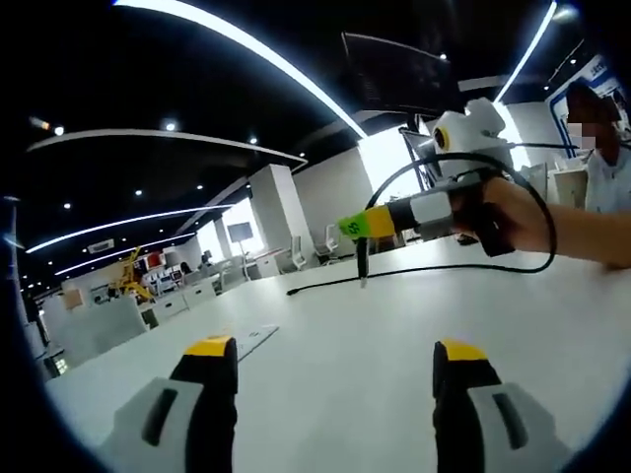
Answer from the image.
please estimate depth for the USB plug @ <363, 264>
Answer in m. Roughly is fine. 0.2
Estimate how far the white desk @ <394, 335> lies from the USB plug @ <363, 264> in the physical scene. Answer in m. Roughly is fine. 0.1
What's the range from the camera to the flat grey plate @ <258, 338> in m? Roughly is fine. 0.3
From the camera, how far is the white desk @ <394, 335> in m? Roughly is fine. 0.2
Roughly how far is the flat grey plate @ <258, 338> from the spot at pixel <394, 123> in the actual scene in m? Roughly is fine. 4.9
